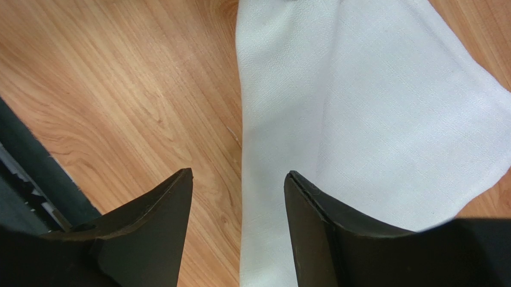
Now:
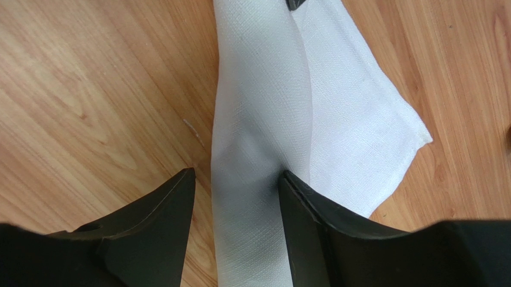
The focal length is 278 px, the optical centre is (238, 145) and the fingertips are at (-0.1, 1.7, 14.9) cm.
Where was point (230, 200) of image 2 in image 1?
[256, 199]
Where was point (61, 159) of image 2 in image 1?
[144, 149]
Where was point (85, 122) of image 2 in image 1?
[160, 125]
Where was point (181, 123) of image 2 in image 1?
[224, 129]
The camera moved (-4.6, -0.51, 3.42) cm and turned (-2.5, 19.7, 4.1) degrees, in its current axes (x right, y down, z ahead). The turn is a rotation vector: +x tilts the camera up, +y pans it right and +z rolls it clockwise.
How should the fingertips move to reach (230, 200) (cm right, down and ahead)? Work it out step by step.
Same point in image 1: (256, 199)
Lens distortion: small
Corrected for the turn = (256, 199) rotated by (2.5, -19.7, -4.1) degrees = (162, 190)
Disparity in x = 162 - 230 = -68 px
Pixels from centre = 162 - 238 = -76 px
Depth = (focal length · move right - pixels from centre · move ahead) / disparity = (278 · (-4.6) - (-76) · 3.42) / (-68) = (-1278.8 - (-259.92)) / (-68) = -1018.88 / (-68) = 15.0 cm
Right of the camera = (x - centre x) · depth / focal length = (230 - 238) · 15.0 / 278 = -0.4 cm
Down from the camera = (y - centre y) · depth / focal length = (200 - 145) · 15.0 / 278 = 3.0 cm
From the fingertips = (right, down, depth) - fingertips = (-0.4, 3.0, 15.0) - (-0.1, 1.7, 14.9) = (-0.3, 1.3, 0.1) cm
Between the fingers? yes
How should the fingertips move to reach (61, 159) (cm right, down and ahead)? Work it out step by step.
Same point in image 1: (144, 149)
Lens distortion: small
Corrected for the turn = (144, 149) rotated by (2.5, -19.7, -4.1) degrees = (18, 148)
Disparity in x = 18 - 61 = -43 px
Pixels from centre = 18 - 238 = -220 px
Depth = (focal length · move right - pixels from centre · move ahead) / disparity = (278 · (-4.6) - (-220) · 3.42) / (-43) = (-1278.8 - (-752.4)) / (-43) = -526.4 / (-43) = 12.2 cm
Right of the camera = (x - centre x) · depth / focal length = (61 - 238) · 12.2 / 278 = -7.8 cm
Down from the camera = (y - centre y) · depth / focal length = (159 - 145) · 12.2 / 278 = 0.6 cm
From the fingertips = (right, down, depth) - fingertips = (-7.8, 0.6, 12.2) - (-0.1, 1.7, 14.9) = (-7.7, -1.1, -2.7) cm
Between the fingers? no
